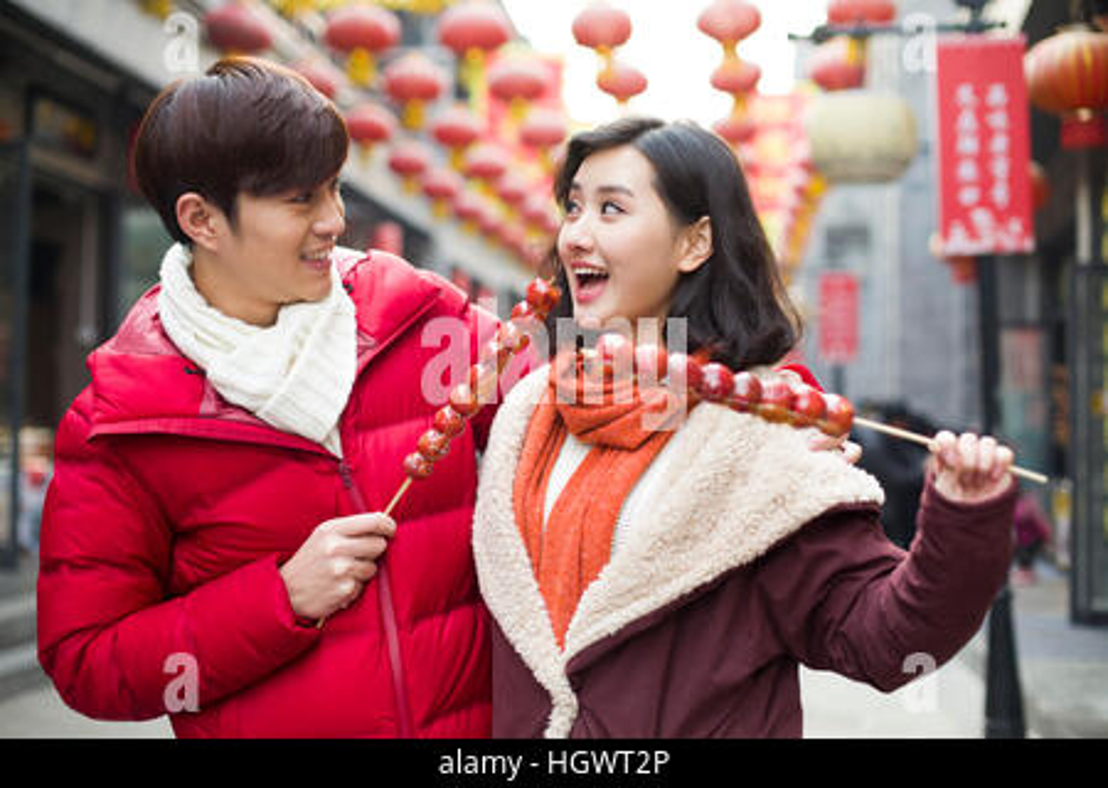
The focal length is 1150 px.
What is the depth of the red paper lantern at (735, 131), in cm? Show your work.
Endpoints: (714, 130), (756, 130)
True size ~ 33.6 cm
Apparent size = 756 - 714 = 42 px
Distance from the camera = focal length * true size / apparent size = 1150 * 33.6 / 42 = 920.0 cm
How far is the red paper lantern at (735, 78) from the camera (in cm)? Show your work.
Endpoints: (710, 78), (761, 78)
True size ~ 34.7 cm
Apparent size = 761 - 710 = 51 px
Distance from the camera = focal length * true size / apparent size = 1150 * 34.7 / 51 = 782.5 cm
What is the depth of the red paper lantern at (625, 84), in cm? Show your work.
Endpoints: (596, 81), (647, 81)
True size ~ 33.4 cm
Apparent size = 647 - 596 = 51 px
Distance from the camera = focal length * true size / apparent size = 1150 * 33.4 / 51 = 753.1 cm
